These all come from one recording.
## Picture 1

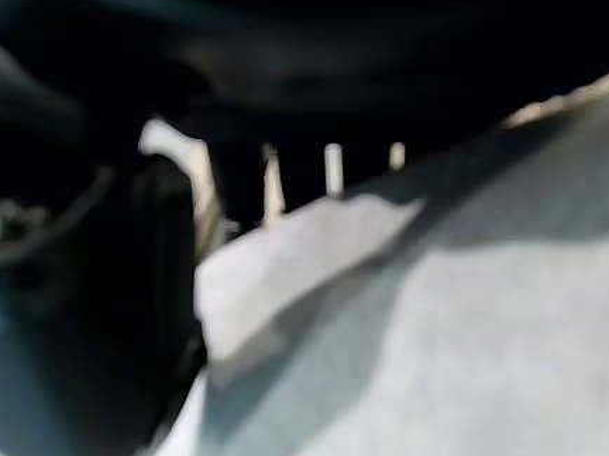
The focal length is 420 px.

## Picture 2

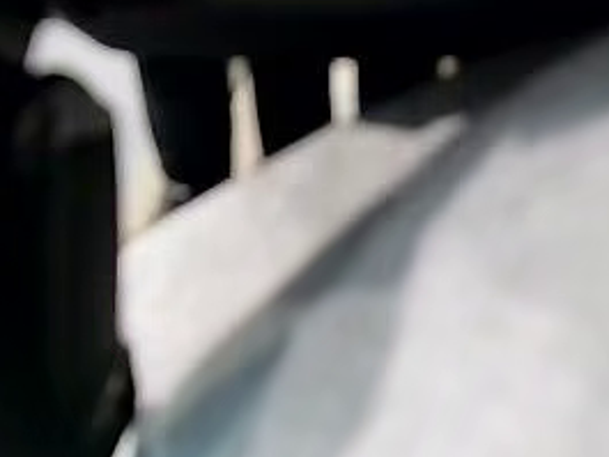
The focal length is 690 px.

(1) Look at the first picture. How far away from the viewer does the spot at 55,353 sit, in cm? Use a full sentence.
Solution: Along the camera's viewing axis, the spot at 55,353 is 6.8 cm out.
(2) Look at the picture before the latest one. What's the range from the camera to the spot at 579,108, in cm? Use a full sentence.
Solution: The estimated depth of the spot at 579,108 from the camera is 6.9 cm.
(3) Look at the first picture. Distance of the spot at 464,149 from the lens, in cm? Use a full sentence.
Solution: The spot at 464,149 sits 7.8 cm from the camera.
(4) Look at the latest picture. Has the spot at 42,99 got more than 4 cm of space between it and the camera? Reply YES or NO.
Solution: YES.
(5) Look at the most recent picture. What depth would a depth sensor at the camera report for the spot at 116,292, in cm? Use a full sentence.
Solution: Along the camera's viewing axis, the spot at 116,292 is 8.5 cm out.
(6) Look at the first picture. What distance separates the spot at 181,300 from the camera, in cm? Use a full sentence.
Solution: The estimated depth of the spot at 181,300 from the camera is 8.2 cm.
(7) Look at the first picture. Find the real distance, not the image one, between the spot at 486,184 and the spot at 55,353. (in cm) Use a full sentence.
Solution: The vector from the spot at 486,184 to the spot at 55,353 has a length of 7.3 cm.
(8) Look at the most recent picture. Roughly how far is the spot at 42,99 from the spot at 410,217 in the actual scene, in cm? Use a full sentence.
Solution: The Euclidean distance from the spot at 42,99 to the spot at 410,217 measures 4.4 cm.
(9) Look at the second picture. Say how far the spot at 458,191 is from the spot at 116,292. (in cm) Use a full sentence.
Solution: The 3D distance between the spot at 458,191 and the spot at 116,292 comes to 4.3 cm.
